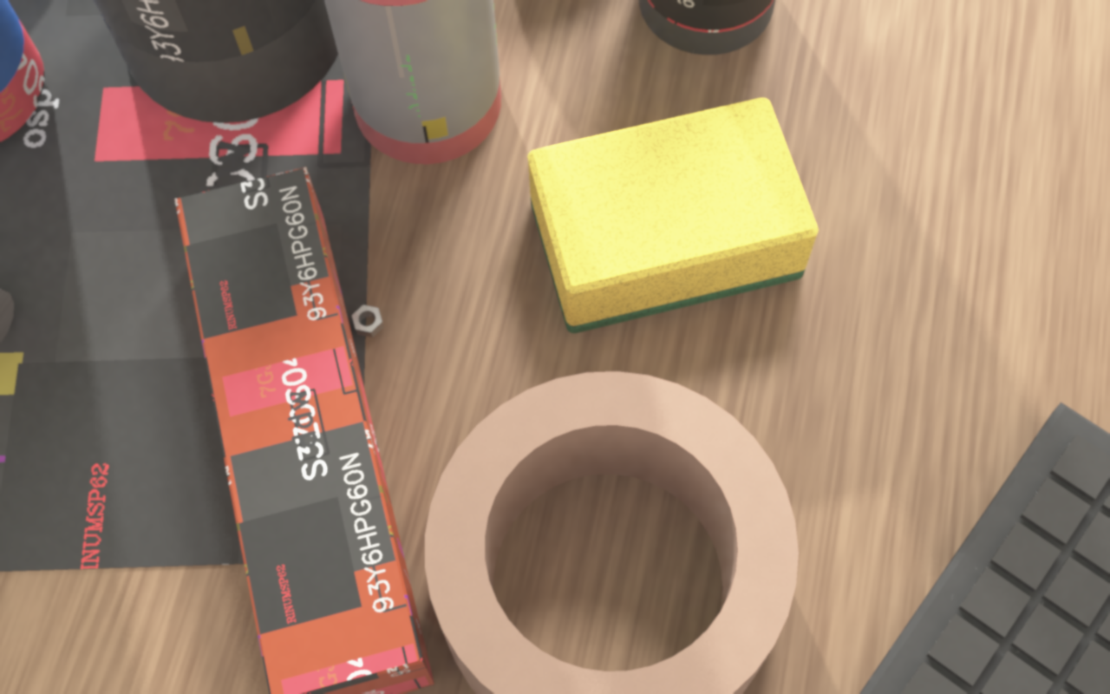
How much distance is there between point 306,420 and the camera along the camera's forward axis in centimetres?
44.6

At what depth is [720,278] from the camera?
0.487m

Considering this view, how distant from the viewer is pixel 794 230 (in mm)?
475

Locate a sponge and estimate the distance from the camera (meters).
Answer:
(670, 214), 0.478 meters

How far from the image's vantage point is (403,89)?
1.586ft

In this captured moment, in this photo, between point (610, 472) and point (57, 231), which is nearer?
point (610, 472)

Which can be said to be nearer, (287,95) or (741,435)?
(741,435)

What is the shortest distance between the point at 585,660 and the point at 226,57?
9.68 inches

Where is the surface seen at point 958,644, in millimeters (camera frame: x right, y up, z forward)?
(126, -93, 437)

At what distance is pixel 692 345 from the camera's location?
498mm

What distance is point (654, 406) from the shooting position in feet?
1.434

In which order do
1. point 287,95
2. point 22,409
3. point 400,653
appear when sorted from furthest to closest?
point 287,95
point 22,409
point 400,653

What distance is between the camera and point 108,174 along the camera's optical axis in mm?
529

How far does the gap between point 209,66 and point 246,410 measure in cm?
13.6

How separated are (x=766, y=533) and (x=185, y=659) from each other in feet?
0.632

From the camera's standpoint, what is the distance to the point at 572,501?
47.5 cm

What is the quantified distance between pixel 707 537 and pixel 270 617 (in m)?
0.146

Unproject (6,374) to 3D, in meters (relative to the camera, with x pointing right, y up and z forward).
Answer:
(-0.195, -0.010, 0.497)
